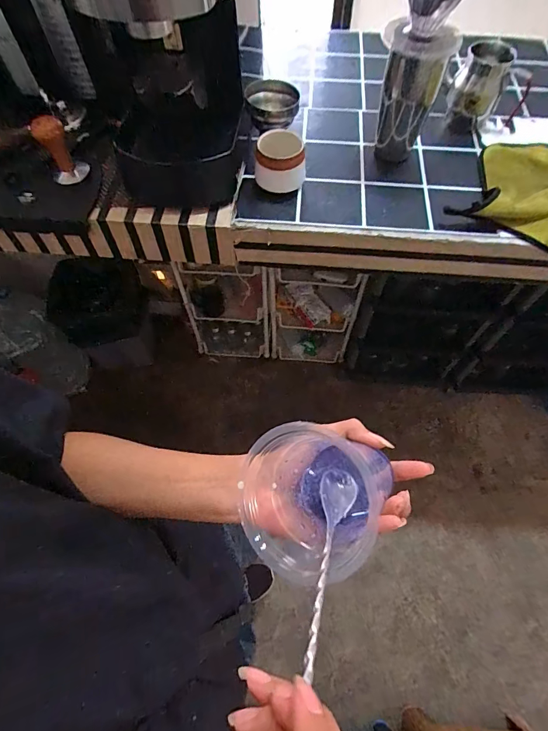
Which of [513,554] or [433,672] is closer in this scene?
[433,672]

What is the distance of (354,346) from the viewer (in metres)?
1.371

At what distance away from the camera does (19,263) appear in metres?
1.255

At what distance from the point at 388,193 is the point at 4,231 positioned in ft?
1.997

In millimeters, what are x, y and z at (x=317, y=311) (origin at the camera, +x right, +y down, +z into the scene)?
(149, -182, 1276)

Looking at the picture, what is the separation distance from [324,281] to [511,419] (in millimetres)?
893

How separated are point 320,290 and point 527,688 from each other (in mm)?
1275

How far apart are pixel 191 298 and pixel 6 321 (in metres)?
0.590

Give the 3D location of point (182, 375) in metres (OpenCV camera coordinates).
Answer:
(-0.372, 0.041, 1.534)

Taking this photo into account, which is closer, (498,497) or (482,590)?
(482,590)

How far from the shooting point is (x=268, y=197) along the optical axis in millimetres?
574

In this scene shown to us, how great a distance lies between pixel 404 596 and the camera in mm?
1159

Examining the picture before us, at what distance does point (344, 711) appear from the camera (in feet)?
3.386

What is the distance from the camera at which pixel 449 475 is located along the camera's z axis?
1.328m

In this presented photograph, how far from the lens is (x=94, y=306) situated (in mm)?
1392

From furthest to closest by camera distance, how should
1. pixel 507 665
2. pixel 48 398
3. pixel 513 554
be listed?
pixel 48 398 > pixel 513 554 > pixel 507 665

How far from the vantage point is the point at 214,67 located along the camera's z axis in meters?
0.538

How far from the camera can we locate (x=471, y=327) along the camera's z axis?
1175 mm

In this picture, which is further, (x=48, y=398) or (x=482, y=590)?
(x=48, y=398)

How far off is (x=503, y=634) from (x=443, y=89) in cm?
138.6

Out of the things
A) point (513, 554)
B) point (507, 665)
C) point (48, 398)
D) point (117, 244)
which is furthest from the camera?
point (48, 398)

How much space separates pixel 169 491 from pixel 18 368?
124.8 cm

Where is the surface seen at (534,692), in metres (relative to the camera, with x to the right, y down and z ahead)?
(0.715, 0.893, 1.019)
